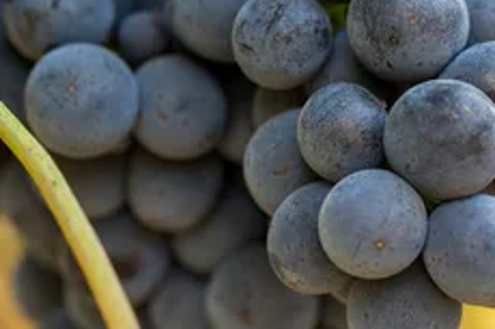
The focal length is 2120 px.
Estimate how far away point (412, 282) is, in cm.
23.8
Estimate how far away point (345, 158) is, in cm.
23.9
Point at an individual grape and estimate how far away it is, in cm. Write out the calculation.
Pixel: (407, 22)
Endpoints: (349, 37), (465, 7)
Apparent size = √((465 − 349)² + (37 − 7)²) = 120 px
Physical size ≈ 1.4 cm
Depth = focal length × physical size / apparent size = 2120 × 1.4 / 120 = 24.7 cm
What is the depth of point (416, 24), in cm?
23.9
